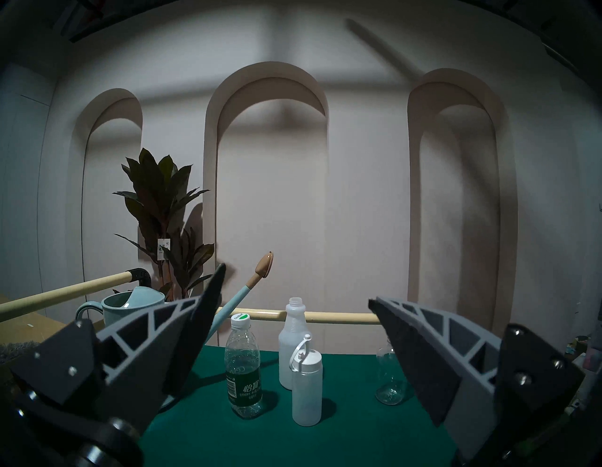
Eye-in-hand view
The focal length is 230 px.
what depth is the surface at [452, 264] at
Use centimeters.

152.7 cm

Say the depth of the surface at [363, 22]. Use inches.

52.8 in

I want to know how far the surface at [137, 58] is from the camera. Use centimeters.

144.5 cm

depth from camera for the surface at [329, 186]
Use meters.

1.389 m

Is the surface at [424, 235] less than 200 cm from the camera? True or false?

true

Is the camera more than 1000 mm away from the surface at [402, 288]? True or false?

true

